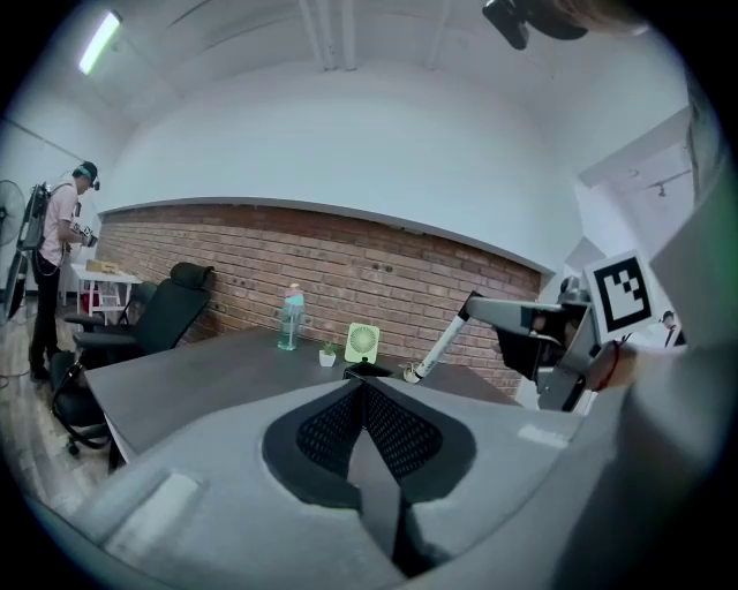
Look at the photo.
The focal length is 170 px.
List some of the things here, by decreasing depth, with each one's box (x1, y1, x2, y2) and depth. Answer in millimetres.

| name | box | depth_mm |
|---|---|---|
| green square fan | [345, 323, 379, 364] | 744 |
| clear plastic bottle | [278, 283, 304, 350] | 679 |
| small potted plant | [319, 342, 337, 368] | 627 |

